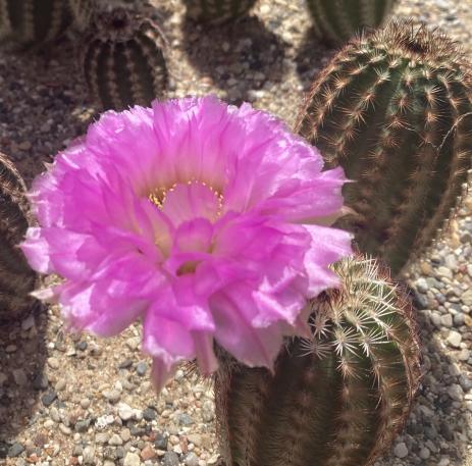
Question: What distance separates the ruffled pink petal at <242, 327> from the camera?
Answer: Looks like 30.6 cm.

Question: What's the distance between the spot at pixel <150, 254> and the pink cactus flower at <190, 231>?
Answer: Approximately 1.4 cm.

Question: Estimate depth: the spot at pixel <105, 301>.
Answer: Approximately 30.7 cm.

